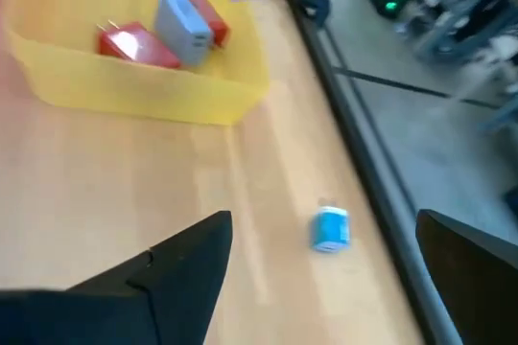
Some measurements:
In the plane perpendicular to the gripper's axis, the tool must move to align with the blue plug block at <331, 239> by eighteen millimetres right and ninety-nine millimetres down.
You point straight at the yellow tray at <77, 78> after moving one hundred seventy millimetres left and forty-one millimetres up.
The remaining forward travel before the fingers are even with the blue plug block at <331, 239> is one hundred forty-four millimetres.
Depth-wise, along the approach, the yellow tray at <77, 78> lies in front of the fingers by one hundred thirty-four millimetres.
